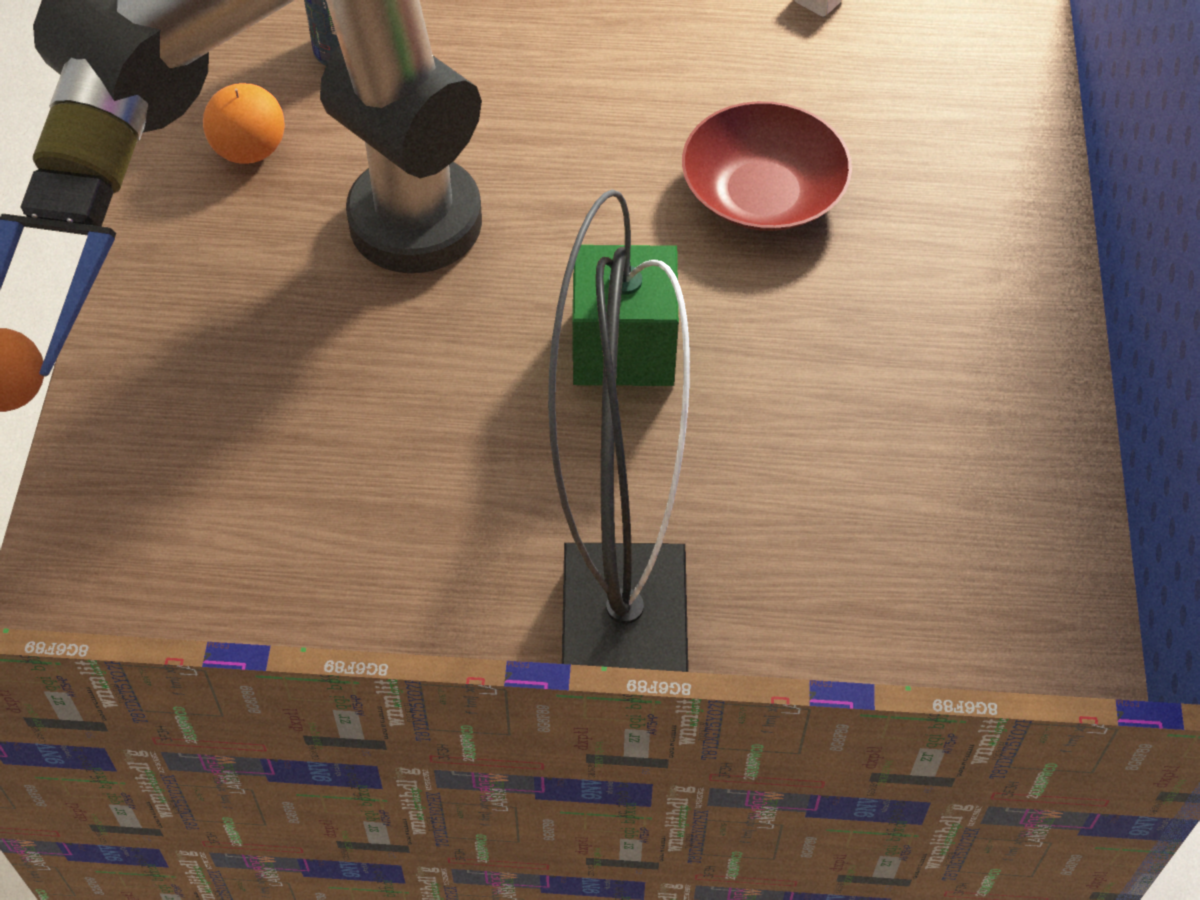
The spot at pixel (662, 884) is how far from the camera?
A) 42 cm
B) 156 cm
C) 81 cm
B
What's the depth to the bowl at pixel (766, 165)?
A) 124 cm
B) 176 cm
B
Depth of the spot at pixel (1160, 31) from the viewer?
A) 153 cm
B) 229 cm
C) 342 cm
A
what depth is the spot at pixel (555, 167) at
A) 262 cm
B) 177 cm
C) 119 cm
D) 80 cm
B
Does the spot at pixel (445, 262) fall at a range of less than 400 cm from the camera?
A) No
B) Yes
B
I'm wondering how far the spot at pixel (935, 486) is from the bowl at pixel (766, 165).
A) 39 cm
B) 8 cm
C) 18 cm
D) 4 cm
A
Quick one: depth of the spot at pixel (935, 486)?
A) 79 cm
B) 40 cm
C) 156 cm
C
